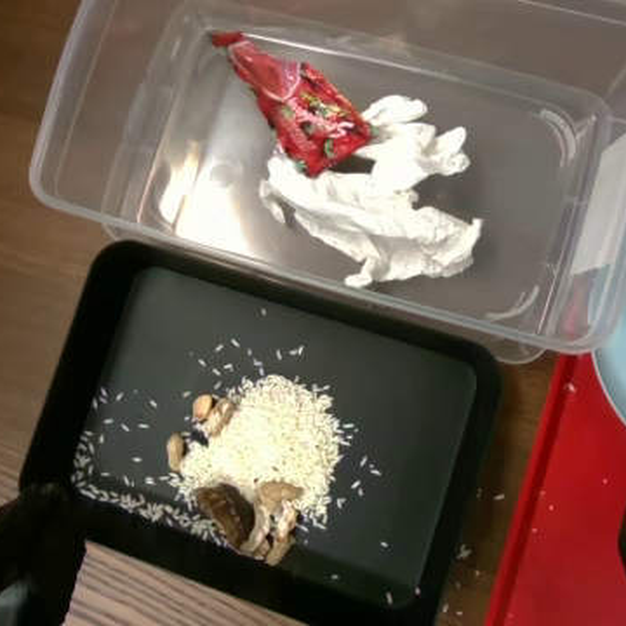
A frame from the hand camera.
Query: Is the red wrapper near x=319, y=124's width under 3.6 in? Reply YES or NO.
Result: YES
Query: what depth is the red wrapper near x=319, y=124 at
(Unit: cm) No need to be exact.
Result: 36 cm
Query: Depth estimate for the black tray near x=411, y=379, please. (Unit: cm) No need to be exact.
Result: 37 cm
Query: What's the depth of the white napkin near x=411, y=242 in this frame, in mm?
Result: 350 mm
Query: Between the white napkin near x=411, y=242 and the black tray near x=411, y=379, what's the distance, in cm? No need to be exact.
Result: 9 cm
